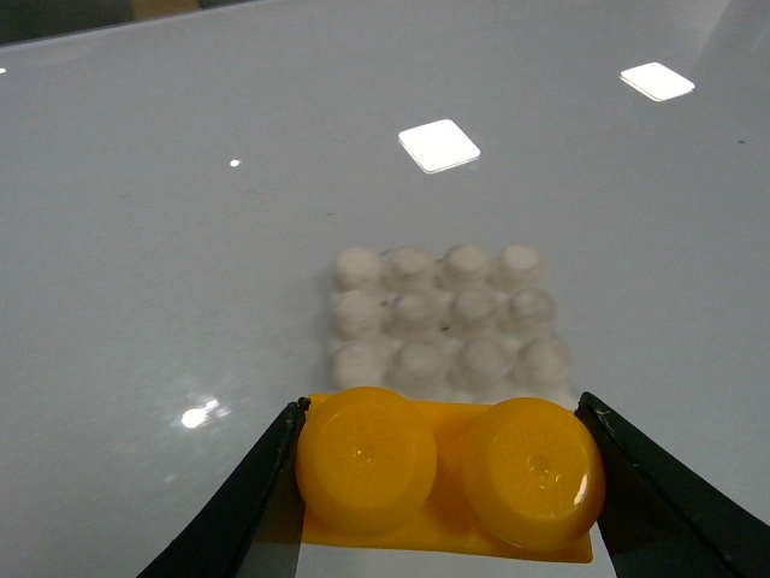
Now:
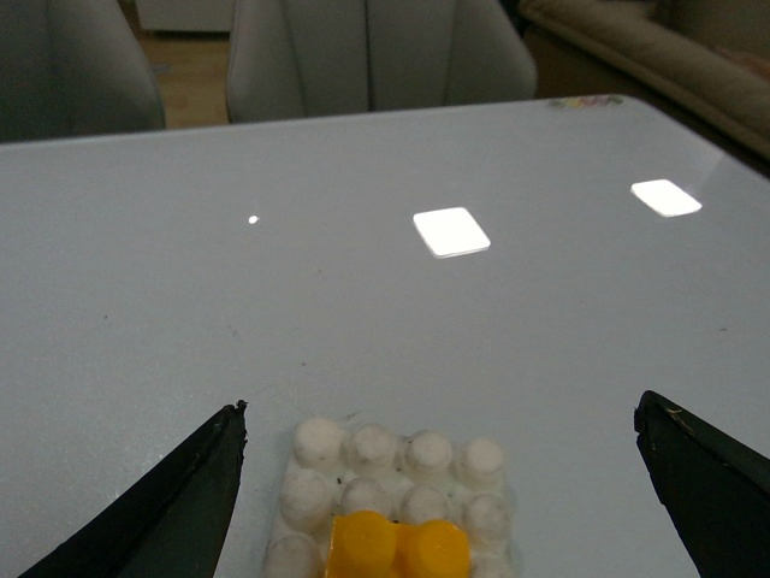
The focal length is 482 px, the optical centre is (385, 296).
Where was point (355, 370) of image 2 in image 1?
[380, 214]
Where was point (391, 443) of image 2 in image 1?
[429, 259]
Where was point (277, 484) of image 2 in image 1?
[325, 316]
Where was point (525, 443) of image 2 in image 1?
[555, 256]
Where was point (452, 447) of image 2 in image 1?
[488, 258]
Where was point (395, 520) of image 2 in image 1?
[444, 324]
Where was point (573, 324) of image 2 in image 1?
[587, 151]
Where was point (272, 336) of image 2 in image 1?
[292, 195]
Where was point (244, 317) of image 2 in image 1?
[261, 182]
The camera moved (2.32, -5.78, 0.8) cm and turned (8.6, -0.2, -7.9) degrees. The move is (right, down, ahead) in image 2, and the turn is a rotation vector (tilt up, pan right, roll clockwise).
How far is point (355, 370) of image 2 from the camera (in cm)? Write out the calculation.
Same point in image 1: (380, 214)
Lens distortion: small
Without the rotation = (380, 214) rotated by (-8.6, 0.2, 7.9) degrees = (388, 287)
Shift in y = 287 − 370 = -83 px
Pixels from centre = 287 − 296 = -9 px
Depth = (focal length × move down − pixels from centre × move ahead) / shift = (482 × (-5.78) − (-9) × 0.8) / (-83) = (-2785.96 − (-7.2)) / (-83) = -2778.76 / (-83) = 33.5 cm
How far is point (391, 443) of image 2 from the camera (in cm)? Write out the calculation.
Same point in image 1: (429, 259)
Lens distortion: small
Without the rotation = (429, 259) rotated by (-8.6, 0.2, 7.9) degrees = (430, 338)
Shift in y = 338 − 443 = -105 px
Pixels from centre = 338 − 296 = 42 px
Depth = (focal length × move down − pixels from centre × move ahead) / shift = (482 × (-5.78) − 42 × 0.8) / (-105) = (-2785.96 − 33.6) / (-105) = -2819.56 / (-105) = 26.9 cm
